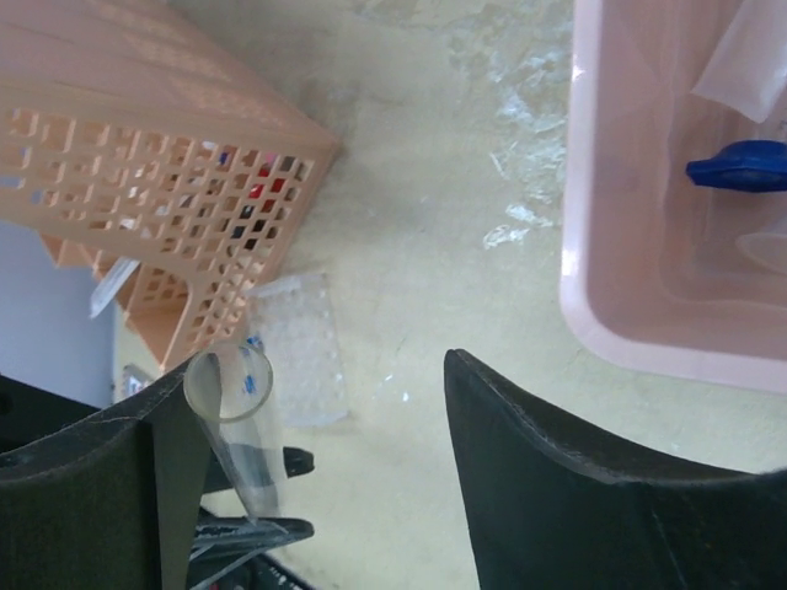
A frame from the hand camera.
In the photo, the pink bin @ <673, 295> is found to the right of the gripper.
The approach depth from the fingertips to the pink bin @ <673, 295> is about 10.1cm.
